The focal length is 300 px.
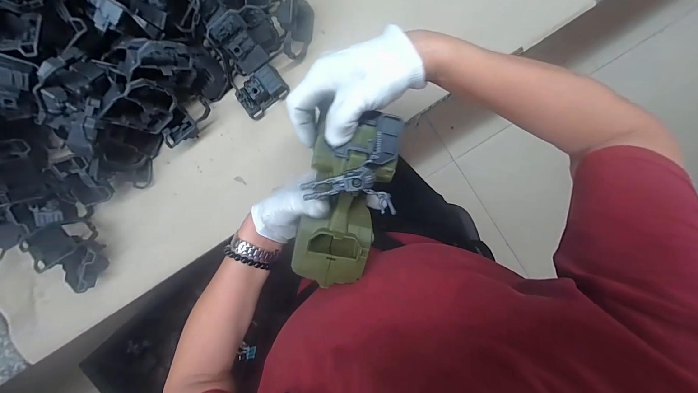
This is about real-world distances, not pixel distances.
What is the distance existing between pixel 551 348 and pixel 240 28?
0.441 m

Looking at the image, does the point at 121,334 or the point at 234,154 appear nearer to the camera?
the point at 234,154

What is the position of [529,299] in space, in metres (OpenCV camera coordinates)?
(0.132, 0.075, 0.218)

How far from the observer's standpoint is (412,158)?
3.621 ft

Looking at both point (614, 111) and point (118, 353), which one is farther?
point (118, 353)

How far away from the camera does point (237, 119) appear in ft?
1.416

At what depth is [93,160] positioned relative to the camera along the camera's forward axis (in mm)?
376

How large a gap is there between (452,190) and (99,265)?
38.93 inches

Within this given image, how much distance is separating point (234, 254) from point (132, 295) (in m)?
0.231

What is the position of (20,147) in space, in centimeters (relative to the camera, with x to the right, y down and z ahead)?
(-45.5, -6.8, 41.5)

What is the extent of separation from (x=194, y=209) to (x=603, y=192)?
0.483 m

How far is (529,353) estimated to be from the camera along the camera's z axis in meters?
0.196

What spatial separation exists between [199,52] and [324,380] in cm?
42.4

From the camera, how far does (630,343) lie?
16.6 cm

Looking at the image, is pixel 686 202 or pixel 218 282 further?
pixel 218 282

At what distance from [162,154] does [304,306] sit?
310 mm

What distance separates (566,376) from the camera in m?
0.178

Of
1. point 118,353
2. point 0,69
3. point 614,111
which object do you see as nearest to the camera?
point 614,111

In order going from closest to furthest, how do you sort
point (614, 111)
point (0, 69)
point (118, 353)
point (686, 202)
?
point (686, 202)
point (614, 111)
point (0, 69)
point (118, 353)

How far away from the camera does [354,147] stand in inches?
10.71

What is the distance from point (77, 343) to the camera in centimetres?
126.4

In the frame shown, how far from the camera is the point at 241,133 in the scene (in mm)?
431

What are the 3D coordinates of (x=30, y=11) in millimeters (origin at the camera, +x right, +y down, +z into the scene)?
(-335, -194, 314)
